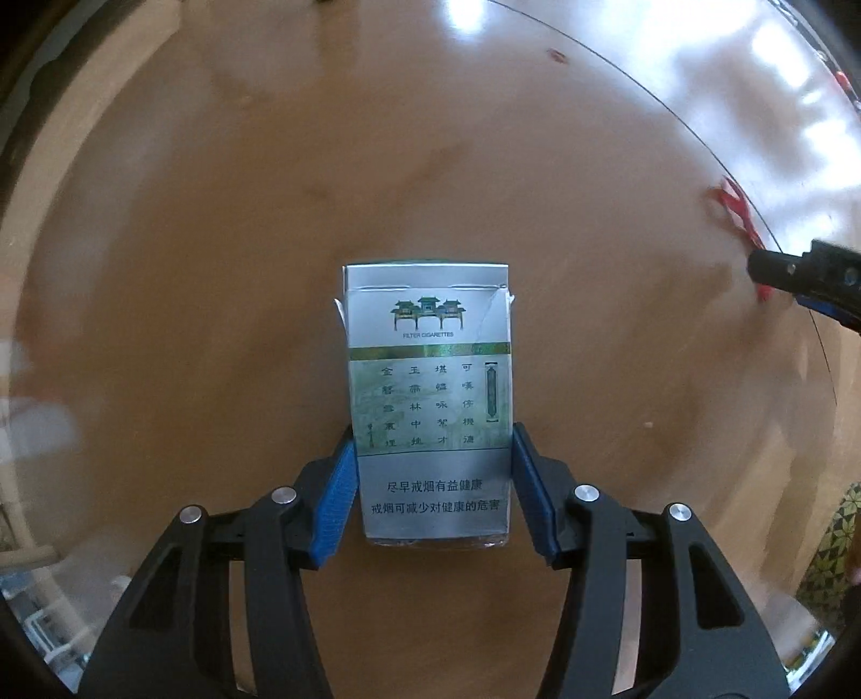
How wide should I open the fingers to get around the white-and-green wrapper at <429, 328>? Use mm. Somewhere near 54 millimetres.
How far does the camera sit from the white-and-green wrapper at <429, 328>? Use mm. 108 millimetres or so.
